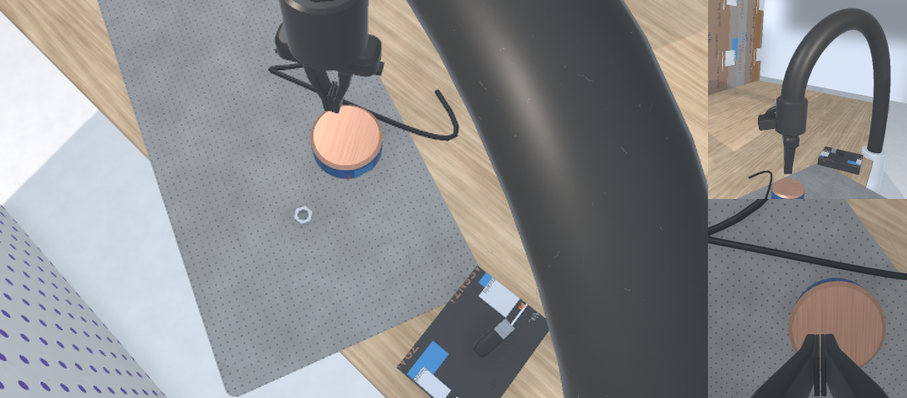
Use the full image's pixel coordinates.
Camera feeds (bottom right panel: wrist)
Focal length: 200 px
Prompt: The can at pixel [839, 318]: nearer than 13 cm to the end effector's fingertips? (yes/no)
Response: yes

